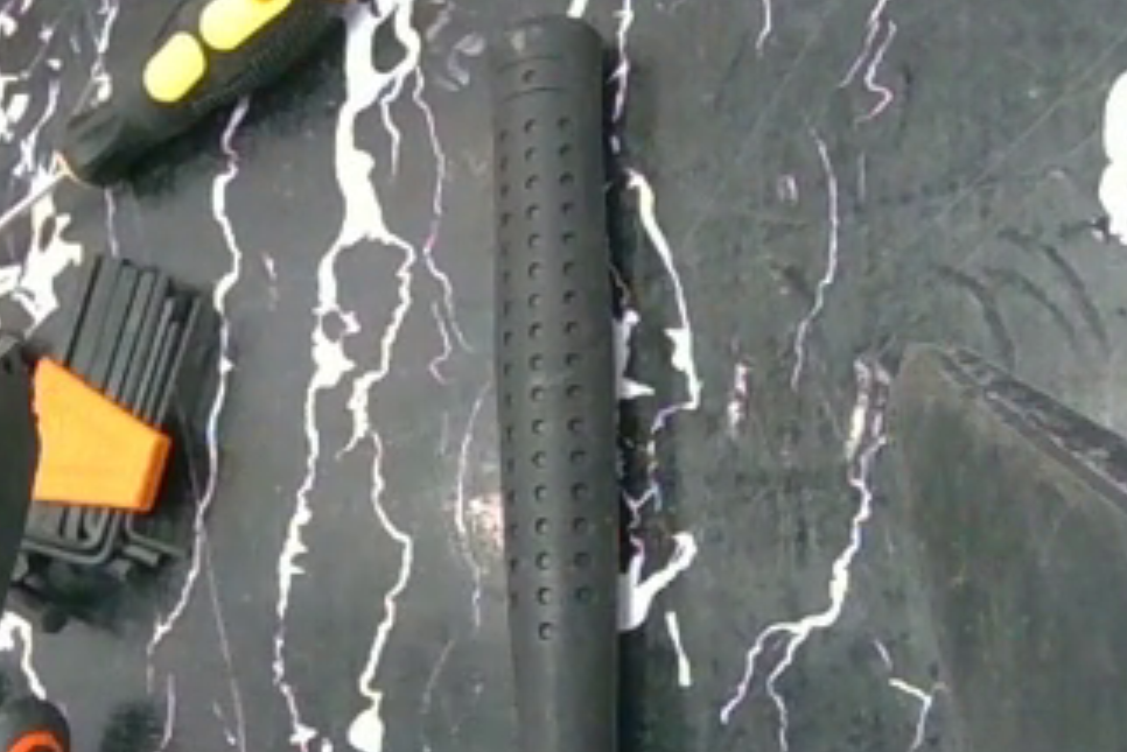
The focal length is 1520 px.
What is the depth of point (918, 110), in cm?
23.6
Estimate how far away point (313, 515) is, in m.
0.287
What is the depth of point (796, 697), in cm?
22.1
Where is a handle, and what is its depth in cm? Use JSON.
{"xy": [544, 61], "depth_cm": 26.7}
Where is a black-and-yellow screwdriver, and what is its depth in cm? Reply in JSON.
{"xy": [253, 15], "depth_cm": 30.6}
